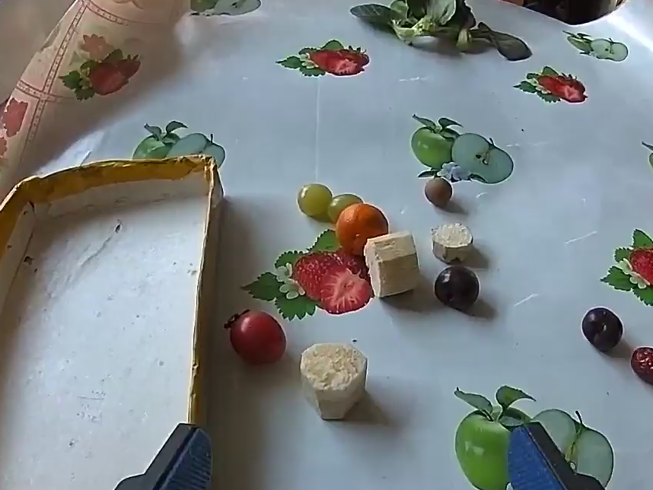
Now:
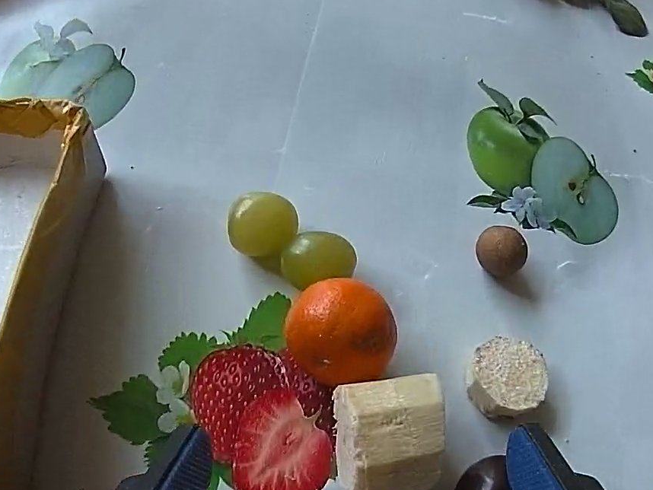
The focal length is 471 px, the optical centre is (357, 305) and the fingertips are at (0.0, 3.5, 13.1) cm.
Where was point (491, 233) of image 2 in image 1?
[430, 183]
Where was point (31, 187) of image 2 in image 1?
[183, 206]
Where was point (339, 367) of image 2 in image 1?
[363, 237]
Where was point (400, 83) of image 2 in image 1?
[370, 126]
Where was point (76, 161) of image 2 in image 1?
[216, 182]
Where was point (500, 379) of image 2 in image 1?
[445, 237]
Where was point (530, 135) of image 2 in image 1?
[448, 136]
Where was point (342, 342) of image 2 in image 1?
[362, 223]
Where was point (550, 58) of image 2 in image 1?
[458, 91]
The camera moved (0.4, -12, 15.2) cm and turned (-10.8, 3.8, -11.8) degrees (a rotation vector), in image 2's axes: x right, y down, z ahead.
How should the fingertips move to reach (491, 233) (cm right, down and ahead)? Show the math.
Match in image 1: (430, 183)
Lens distortion: small
Without the rotation = (430, 183) rotated by (10.8, -3.8, 11.8) degrees = (436, 100)
Shift in y = 100 - 233 = -133 px
Pixels from centre = 100 - 305 = -205 px
Depth = (focal length * move down - pixels from centre * move ahead) / shift = (471 * (-12) - (-205) * 15.2) / (-133) = (-5652 - (-3116)) / (-133) = -2536 / (-133) = 19.1 cm
Right of the camera ≈ 5.6 cm
Down from the camera ≈ -3.0 cm
From the fingertips = (right, down, depth) - fingertips = (5.6, -3.0, 19.1) - (0.0, 3.5, 13.1) = (5.6, -6.5, 6.0) cm
Between the fingers? no
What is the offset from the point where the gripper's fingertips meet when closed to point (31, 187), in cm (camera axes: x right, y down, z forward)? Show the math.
Match in image 1: (183, 206)
Lens distortion: too large to triangulate
Depth by eye ≈ 16.5 cm
Right of the camera ≈ -14.3 cm
Down from the camera ≈ -5.2 cm
From the fingertips = (right, down, depth) - fingertips = (-14.3, -5.2, 16.5) - (0.0, 3.5, 13.1) = (-14.3, -8.7, 3.4) cm
Between the fingers? no
